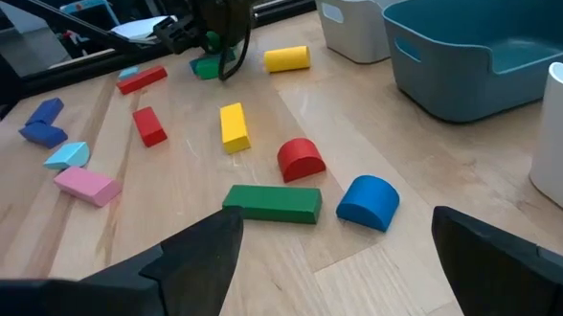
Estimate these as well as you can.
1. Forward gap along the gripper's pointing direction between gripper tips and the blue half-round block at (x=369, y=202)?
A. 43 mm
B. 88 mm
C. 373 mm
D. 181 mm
B
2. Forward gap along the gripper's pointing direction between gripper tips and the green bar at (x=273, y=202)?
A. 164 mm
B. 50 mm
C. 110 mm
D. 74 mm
C
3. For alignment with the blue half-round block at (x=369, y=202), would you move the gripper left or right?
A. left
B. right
B
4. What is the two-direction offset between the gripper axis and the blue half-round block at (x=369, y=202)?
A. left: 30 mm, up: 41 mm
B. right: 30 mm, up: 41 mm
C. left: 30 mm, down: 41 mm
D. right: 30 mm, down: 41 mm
D
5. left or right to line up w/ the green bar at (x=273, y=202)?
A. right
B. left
B
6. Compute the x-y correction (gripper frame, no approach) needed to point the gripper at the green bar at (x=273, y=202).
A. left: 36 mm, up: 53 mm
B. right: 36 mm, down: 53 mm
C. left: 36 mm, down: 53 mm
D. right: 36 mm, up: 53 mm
C
